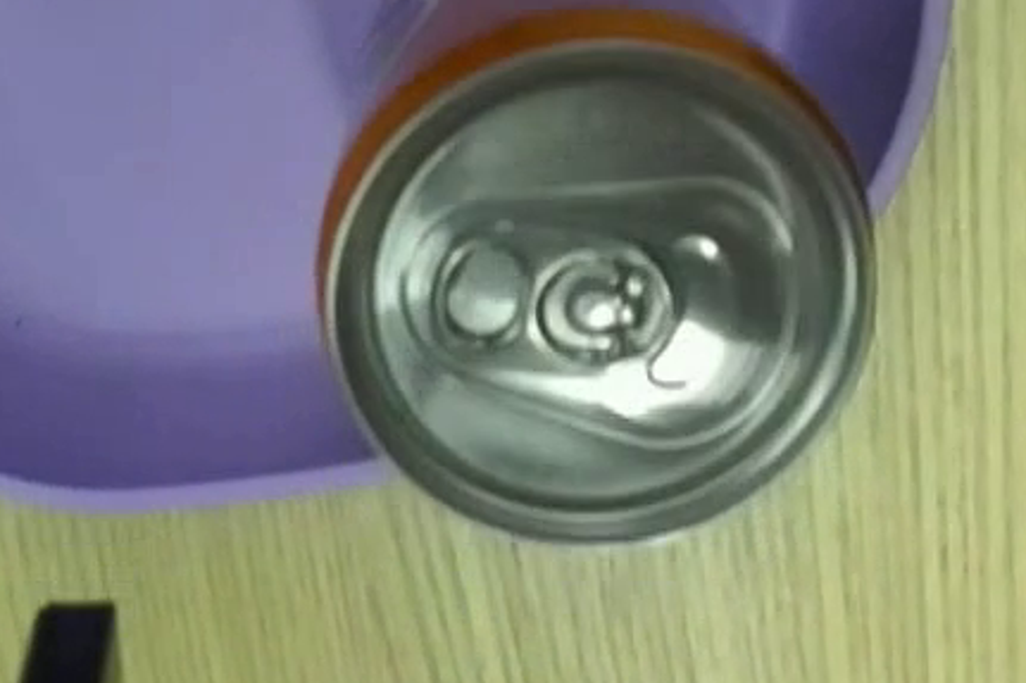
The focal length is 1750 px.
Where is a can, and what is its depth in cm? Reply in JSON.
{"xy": [591, 279], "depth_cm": 16.8}
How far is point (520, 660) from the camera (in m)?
0.308
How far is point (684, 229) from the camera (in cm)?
16.6
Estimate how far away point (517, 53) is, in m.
0.166
